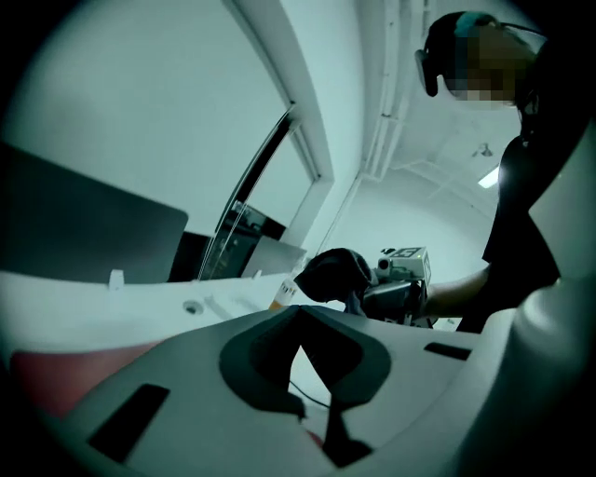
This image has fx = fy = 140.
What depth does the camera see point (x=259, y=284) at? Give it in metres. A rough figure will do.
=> 0.74 m
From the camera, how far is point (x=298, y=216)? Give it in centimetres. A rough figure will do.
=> 142 cm
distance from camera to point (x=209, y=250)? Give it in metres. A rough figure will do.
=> 0.67 m
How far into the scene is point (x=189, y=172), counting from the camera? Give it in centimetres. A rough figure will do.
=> 42 cm
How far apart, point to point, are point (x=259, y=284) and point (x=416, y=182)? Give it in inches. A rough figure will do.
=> 128 in
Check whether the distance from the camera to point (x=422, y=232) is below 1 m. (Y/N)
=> N
